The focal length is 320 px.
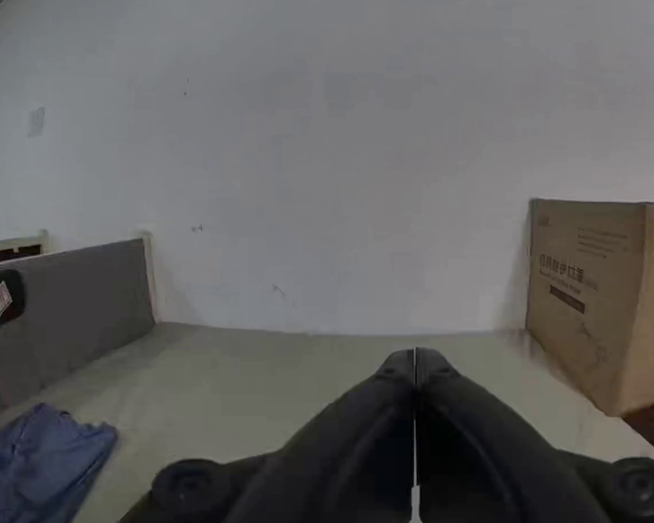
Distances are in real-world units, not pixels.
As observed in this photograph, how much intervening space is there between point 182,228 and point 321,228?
591mm

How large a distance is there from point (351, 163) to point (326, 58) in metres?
0.409

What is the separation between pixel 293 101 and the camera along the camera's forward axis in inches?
42.39

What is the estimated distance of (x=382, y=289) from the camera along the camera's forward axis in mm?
1131

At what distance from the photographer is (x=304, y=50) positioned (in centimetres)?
103.3

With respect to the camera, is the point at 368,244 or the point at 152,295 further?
the point at 152,295

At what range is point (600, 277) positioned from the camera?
1.842 feet

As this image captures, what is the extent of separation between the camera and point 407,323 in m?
1.136

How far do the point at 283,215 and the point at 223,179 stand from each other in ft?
0.916

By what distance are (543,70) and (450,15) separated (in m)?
0.413

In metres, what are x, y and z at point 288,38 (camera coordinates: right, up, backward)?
(-0.193, 0.823, -1.037)

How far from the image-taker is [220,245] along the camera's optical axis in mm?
1234

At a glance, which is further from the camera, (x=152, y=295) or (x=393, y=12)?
(x=152, y=295)

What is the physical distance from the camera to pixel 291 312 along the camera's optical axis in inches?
47.96

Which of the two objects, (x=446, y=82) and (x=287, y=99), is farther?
(x=287, y=99)

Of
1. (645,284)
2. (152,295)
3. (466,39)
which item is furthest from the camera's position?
(152,295)

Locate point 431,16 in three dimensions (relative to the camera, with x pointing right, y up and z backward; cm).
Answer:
(33.4, 89.8, -90.7)

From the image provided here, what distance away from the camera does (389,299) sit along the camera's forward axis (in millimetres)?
1132

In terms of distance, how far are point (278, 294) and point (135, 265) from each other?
606 millimetres

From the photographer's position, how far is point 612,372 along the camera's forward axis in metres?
0.495

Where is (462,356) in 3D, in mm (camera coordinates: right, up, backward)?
(404, -307, -916)

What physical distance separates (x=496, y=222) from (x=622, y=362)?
661mm

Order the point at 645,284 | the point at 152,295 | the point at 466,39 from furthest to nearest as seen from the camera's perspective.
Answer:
the point at 152,295 → the point at 466,39 → the point at 645,284
